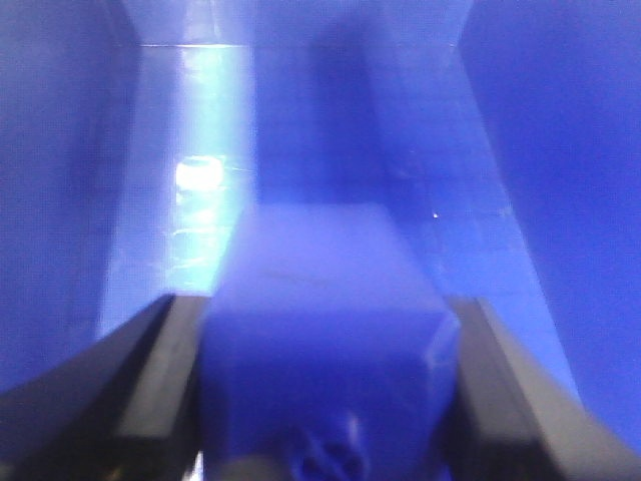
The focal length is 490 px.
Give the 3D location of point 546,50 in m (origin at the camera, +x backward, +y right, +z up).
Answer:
(-0.313, 0.149, 0.105)

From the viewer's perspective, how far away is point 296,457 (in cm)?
7.5

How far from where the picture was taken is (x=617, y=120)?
25.6 centimetres

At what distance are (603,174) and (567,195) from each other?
31 mm

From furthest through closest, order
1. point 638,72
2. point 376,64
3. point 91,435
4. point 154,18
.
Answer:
point 376,64 → point 154,18 → point 638,72 → point 91,435

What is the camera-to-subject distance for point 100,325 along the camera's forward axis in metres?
0.291

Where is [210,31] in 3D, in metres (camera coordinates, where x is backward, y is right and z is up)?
(-0.404, -0.080, 0.152)

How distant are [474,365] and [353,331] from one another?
0.027 m

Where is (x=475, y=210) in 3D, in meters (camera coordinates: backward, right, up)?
(-0.352, 0.118, 0.005)

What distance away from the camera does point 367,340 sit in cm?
7.4

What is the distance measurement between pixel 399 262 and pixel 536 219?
27.1cm

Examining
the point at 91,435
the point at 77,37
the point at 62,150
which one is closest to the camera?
the point at 91,435

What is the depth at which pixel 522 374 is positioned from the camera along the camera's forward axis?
8.4 cm

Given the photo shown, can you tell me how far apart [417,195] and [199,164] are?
0.523 feet

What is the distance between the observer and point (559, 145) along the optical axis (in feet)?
0.993

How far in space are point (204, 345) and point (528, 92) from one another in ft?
1.048

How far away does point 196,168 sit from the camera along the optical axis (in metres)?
0.356

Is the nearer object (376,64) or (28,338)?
(28,338)

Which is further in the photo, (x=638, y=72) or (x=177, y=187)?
(x=177, y=187)

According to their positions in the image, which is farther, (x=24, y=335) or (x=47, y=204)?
(x=47, y=204)

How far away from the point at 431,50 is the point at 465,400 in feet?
1.339

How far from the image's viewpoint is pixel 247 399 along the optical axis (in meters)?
0.075

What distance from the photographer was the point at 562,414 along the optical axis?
0.074 meters
